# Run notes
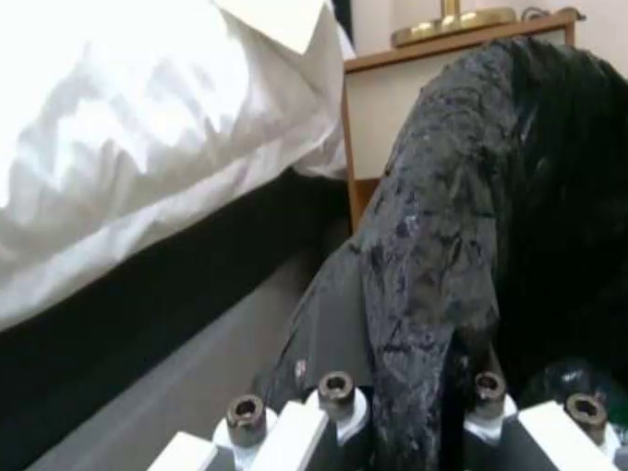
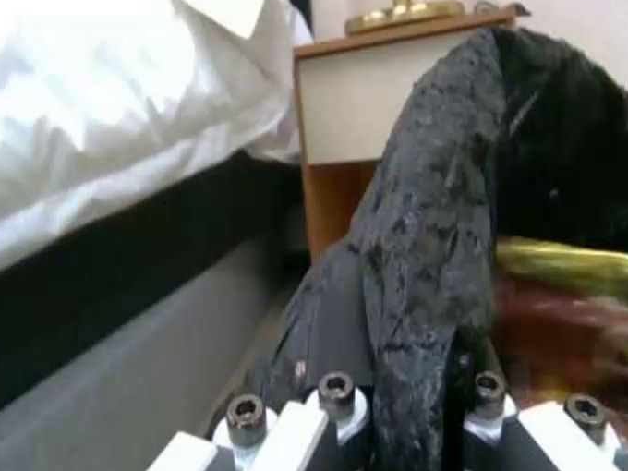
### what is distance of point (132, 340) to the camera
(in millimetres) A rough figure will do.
603 millimeters

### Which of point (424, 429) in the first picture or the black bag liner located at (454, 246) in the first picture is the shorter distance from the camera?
Point (424, 429) in the first picture

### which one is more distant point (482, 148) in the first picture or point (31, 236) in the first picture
Point (31, 236) in the first picture

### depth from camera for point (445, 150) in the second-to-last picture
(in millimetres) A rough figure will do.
126 millimeters

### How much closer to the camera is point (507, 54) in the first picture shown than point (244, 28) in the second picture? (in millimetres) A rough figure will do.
451 millimeters

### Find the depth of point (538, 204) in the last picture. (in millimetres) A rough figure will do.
189 millimeters

